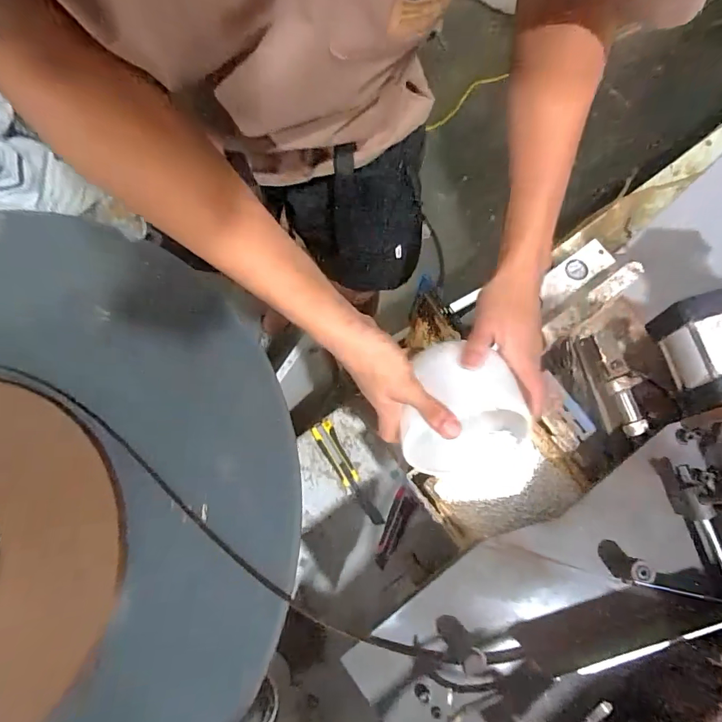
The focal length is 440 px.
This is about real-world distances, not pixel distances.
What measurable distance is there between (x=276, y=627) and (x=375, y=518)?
35.2 cm

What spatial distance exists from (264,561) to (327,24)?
0.462 meters

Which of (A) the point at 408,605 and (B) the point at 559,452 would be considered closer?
(A) the point at 408,605

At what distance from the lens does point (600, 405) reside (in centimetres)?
55.1

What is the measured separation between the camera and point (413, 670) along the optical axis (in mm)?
420

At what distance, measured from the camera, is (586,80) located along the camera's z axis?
417mm

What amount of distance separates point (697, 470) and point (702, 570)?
0.110 metres

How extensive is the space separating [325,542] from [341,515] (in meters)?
0.054

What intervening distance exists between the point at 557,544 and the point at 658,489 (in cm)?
13.3

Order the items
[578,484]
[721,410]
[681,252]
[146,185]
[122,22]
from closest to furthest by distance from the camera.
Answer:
[122,22], [146,185], [721,410], [578,484], [681,252]

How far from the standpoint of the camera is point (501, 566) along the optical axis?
0.455m

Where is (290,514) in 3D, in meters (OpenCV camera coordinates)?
(-0.078, 0.174, 0.489)

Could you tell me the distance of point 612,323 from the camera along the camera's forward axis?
895mm

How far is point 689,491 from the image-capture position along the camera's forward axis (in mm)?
435

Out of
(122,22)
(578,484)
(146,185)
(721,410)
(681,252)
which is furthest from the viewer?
(681,252)

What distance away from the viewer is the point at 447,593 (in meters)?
0.448

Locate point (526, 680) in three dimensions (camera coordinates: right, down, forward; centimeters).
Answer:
(17.4, 33.9, 42.0)

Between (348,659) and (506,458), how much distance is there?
11.98 inches

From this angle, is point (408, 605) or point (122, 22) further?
point (408, 605)

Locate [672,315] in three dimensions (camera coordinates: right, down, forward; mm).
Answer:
(352, -50, 474)

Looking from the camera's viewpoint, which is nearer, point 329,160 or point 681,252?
point 329,160

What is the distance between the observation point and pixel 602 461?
1.736 ft

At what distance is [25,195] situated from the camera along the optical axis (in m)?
1.574
